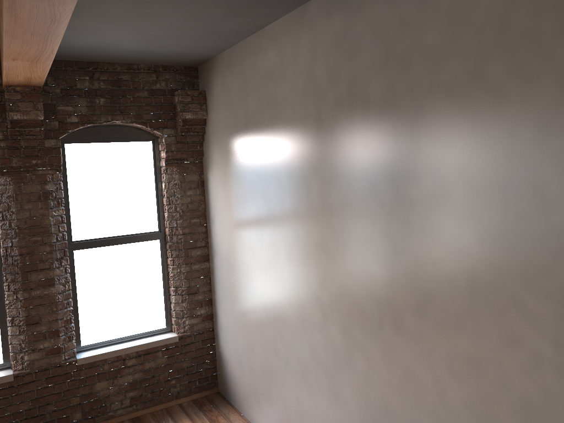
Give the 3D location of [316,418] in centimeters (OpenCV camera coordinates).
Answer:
(25, 164, 347)

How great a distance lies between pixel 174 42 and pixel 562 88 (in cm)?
301

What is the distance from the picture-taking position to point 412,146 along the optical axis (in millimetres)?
2467

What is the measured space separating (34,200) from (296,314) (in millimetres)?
2507

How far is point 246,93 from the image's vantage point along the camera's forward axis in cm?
405

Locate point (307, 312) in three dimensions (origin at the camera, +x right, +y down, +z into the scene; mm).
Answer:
(182, 875, 3471)

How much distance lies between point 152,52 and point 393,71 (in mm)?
2492

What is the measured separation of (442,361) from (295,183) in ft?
5.11

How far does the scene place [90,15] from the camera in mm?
3183

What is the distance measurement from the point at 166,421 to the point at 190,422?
0.81ft

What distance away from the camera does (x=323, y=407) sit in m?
3.39

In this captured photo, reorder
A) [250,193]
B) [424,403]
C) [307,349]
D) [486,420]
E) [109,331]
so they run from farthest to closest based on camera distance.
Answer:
[109,331] → [250,193] → [307,349] → [424,403] → [486,420]

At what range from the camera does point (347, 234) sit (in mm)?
2991

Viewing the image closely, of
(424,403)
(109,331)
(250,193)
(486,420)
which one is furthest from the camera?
(109,331)

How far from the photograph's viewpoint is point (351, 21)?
110 inches

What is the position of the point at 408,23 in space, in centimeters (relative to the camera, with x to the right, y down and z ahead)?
(63, -82, 243)

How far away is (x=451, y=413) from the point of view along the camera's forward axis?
2.37 meters

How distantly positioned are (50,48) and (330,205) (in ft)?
6.42

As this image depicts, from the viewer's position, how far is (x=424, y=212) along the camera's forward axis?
243 cm

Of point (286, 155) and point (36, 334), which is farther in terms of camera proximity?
point (36, 334)

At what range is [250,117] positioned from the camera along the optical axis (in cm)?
402

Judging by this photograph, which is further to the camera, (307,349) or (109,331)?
(109,331)
